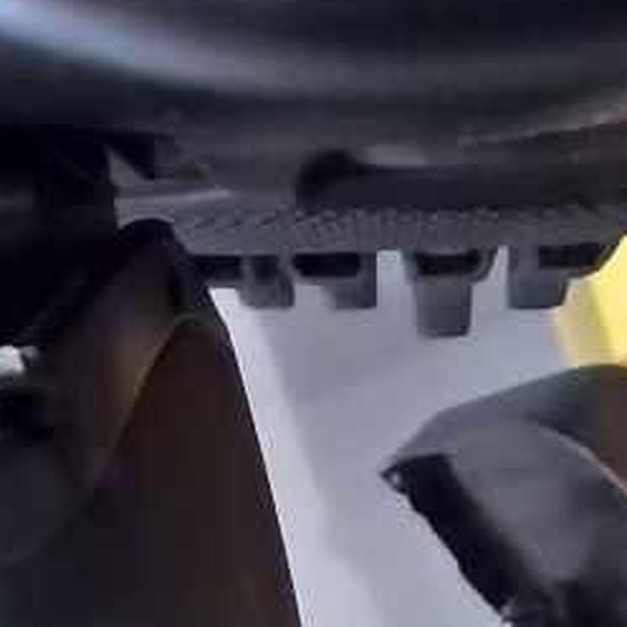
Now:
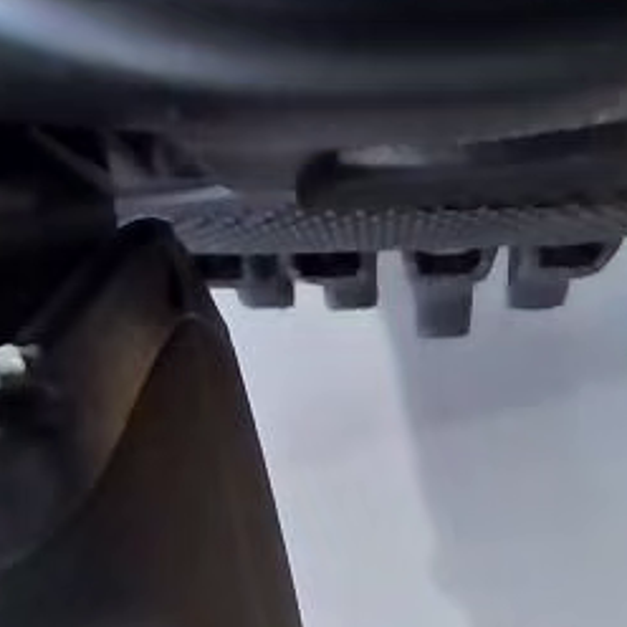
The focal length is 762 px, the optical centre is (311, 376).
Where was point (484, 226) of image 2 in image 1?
on the gripper
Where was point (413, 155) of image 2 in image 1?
on the gripper
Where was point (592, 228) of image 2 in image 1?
on the gripper
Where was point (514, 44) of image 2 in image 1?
on the gripper
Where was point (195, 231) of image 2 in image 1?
on the gripper
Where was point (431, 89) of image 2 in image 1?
on the gripper
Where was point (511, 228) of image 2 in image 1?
on the gripper
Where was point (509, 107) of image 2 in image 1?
on the gripper
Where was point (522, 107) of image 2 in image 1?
on the gripper
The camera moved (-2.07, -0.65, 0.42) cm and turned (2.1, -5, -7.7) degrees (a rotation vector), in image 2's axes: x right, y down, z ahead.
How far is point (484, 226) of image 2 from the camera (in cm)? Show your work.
In image 1: it moves with the camera, so can't triangulate
Estimated depth ~ 8.2 cm
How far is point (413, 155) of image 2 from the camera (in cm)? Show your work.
In image 1: it moves with the camera, so can't triangulate
Estimated depth ~ 6.9 cm
